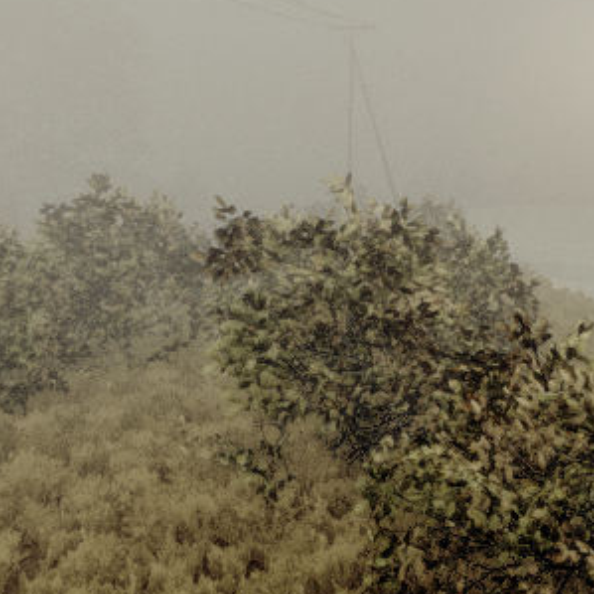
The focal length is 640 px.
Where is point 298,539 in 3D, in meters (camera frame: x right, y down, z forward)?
(0.10, 2.44, 6.86)

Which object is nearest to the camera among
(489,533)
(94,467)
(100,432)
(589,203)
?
(489,533)

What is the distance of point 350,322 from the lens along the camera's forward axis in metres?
7.76

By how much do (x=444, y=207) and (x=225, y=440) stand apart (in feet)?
43.4

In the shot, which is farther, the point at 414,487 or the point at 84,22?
the point at 84,22

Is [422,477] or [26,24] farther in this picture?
[26,24]

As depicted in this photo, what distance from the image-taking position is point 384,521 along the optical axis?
6.89 meters

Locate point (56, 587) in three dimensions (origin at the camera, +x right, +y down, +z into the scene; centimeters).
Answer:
(-214, 268, 683)

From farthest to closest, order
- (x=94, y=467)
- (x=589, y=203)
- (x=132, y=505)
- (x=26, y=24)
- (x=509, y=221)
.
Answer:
(x=589, y=203) > (x=26, y=24) > (x=509, y=221) > (x=94, y=467) > (x=132, y=505)

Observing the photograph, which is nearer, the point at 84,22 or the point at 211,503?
the point at 211,503

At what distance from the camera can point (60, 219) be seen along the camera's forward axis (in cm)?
1365

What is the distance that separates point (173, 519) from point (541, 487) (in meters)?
4.38

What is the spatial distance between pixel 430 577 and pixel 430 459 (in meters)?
0.78

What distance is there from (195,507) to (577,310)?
1133 cm

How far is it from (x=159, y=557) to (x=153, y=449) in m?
3.12

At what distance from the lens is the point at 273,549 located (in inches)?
274

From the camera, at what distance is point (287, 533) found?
6.79 meters

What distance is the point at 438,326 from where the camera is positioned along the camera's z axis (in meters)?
7.92

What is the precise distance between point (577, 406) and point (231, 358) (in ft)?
13.0

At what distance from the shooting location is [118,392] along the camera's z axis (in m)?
12.3

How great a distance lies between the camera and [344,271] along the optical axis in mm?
6938
